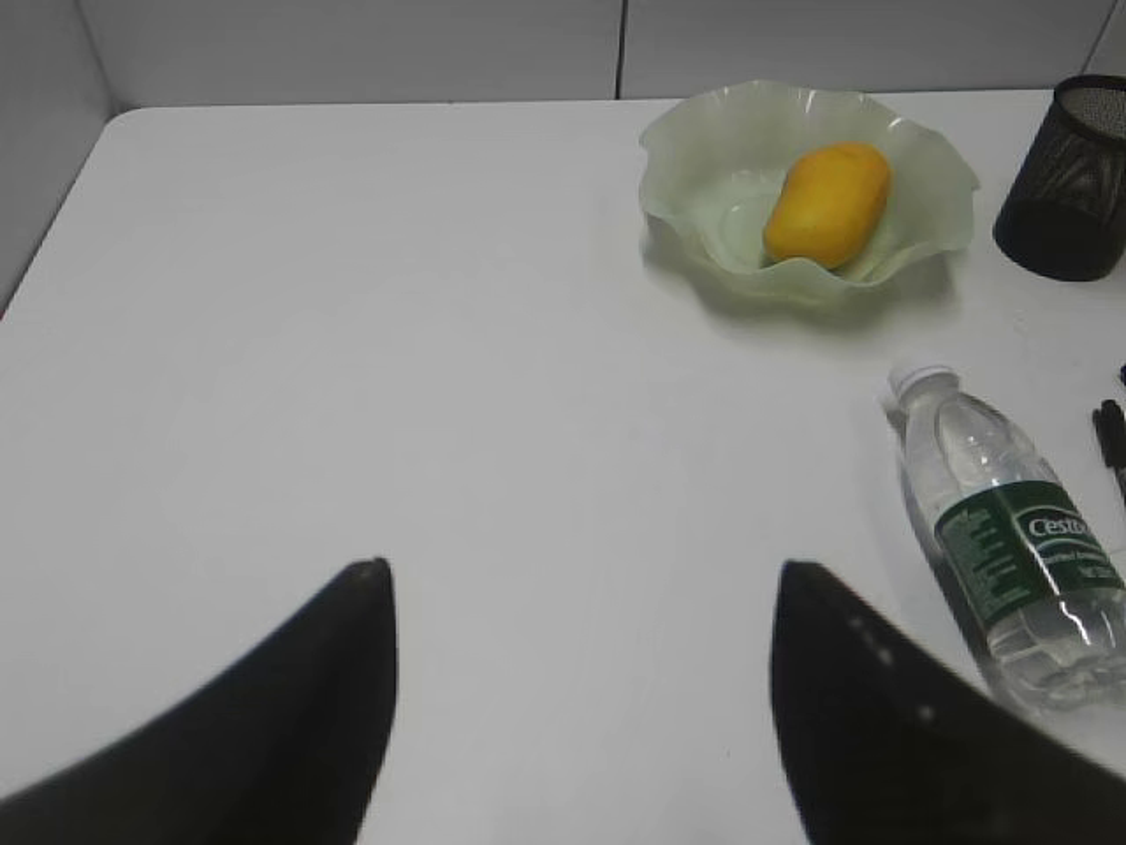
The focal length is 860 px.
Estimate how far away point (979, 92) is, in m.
0.73
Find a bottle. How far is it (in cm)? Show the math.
Position in the image: (1010, 537)
Endpoints: (931, 366), (1097, 698)
Size in pixels = √((1097 - 931)² + (698 - 366)²) = 371 px
Physical size ≈ 16.6 cm
Depth = focal length · physical size / size in pixels = 860 · 16.6 / 371 = 38.5 cm
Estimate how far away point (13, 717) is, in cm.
35.1
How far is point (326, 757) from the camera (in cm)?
9.2
